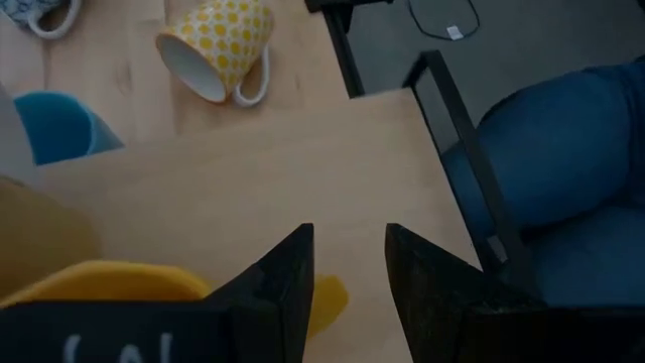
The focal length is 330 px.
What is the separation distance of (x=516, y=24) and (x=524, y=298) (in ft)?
5.784

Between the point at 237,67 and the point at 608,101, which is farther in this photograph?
the point at 608,101

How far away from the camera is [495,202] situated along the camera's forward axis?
170mm

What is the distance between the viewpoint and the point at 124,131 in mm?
344

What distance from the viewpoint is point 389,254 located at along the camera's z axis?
0.332ft

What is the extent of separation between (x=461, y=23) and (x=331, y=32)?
4.194ft

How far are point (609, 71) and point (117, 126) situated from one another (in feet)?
2.249

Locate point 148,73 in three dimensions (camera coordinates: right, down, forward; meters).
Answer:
(-0.200, -0.126, 0.367)

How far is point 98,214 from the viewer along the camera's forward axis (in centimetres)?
18.5

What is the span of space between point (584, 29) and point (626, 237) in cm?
150.1

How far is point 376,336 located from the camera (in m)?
0.179

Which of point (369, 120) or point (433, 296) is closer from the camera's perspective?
point (433, 296)

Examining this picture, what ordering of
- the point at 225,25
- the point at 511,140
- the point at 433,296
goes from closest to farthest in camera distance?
the point at 433,296 < the point at 225,25 < the point at 511,140

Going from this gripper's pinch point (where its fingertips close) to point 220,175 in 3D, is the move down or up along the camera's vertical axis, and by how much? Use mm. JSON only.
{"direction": "up", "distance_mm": 24}

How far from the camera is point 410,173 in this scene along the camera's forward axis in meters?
0.211

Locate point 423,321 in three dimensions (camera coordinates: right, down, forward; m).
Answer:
(0.023, 0.032, 0.077)

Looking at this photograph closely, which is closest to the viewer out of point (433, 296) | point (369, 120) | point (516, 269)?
point (433, 296)

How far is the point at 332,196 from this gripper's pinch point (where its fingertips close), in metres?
0.094

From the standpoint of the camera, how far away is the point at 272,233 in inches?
7.56

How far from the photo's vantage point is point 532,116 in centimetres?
51.4

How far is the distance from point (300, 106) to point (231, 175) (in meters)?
0.193

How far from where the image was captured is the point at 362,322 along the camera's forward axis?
0.593ft

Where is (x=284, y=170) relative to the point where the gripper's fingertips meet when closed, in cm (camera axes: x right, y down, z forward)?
(-3.5, -2.8, 9.5)

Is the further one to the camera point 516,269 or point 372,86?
point 372,86

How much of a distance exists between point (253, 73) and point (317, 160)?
21.9cm

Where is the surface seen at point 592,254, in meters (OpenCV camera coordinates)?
(0.361, 0.095, 0.436)

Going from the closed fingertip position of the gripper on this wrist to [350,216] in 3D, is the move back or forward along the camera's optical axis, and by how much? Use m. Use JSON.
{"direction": "forward", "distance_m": 0.090}
